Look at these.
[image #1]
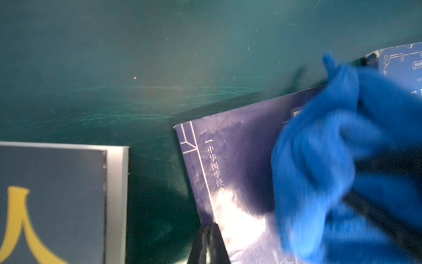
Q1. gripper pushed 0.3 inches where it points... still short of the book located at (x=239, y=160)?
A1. Yes.

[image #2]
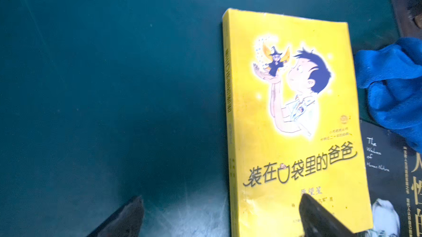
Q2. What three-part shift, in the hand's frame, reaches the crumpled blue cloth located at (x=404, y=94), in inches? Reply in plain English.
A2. 9 inches right, 0 inches up and 4 inches forward in the gripper frame.

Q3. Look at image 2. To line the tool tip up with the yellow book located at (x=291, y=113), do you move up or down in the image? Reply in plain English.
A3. Go up.

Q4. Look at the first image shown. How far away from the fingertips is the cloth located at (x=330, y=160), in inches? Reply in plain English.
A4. The gap is 3 inches.

